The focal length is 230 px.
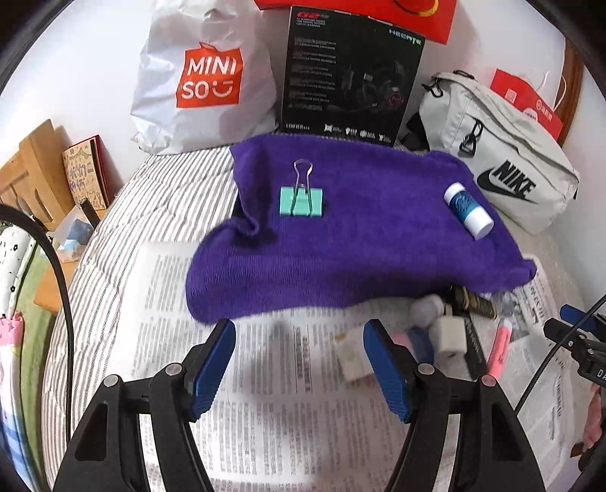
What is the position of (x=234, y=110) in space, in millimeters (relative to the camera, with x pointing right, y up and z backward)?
(-88, 206, -257)

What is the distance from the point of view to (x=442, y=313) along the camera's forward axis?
15.9 cm

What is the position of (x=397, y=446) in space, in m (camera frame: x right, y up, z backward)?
(0.066, -0.124, -0.110)

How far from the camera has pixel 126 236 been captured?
0.20m

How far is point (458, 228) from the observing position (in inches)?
9.63

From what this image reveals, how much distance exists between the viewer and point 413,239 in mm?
222

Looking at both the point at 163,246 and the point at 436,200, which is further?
the point at 436,200

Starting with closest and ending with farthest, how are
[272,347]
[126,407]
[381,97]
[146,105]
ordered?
[126,407] → [272,347] → [146,105] → [381,97]

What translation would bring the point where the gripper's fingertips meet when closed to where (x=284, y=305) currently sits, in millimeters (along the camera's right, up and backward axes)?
(-11, 3, -39)

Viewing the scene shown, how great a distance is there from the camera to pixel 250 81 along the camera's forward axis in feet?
0.74

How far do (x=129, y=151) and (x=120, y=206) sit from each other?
0.35 m

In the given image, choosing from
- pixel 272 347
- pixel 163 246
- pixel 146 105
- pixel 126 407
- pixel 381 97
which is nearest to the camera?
pixel 126 407

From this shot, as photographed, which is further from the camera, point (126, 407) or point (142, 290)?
point (142, 290)

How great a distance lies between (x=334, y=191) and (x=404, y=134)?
0.31 meters

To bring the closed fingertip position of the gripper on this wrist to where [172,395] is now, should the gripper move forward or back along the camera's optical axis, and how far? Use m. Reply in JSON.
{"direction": "back", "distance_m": 0.072}

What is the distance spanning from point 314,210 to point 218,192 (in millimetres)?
115

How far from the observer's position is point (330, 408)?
130mm

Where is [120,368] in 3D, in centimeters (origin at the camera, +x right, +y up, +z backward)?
(-13.7, -8.0, -12.5)

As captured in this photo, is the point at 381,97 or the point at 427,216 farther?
the point at 381,97

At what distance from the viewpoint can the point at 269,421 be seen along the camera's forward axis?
0.12 metres

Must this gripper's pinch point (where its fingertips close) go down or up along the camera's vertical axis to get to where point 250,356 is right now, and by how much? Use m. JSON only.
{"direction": "down", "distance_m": 0.030}

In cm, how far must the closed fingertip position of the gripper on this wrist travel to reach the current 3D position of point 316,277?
3.8

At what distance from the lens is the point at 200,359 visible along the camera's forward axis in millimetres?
79

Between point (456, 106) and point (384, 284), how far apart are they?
34.3 centimetres

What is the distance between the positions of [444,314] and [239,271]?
0.16 meters

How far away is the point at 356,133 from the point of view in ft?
1.16

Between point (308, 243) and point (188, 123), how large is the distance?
24.5cm
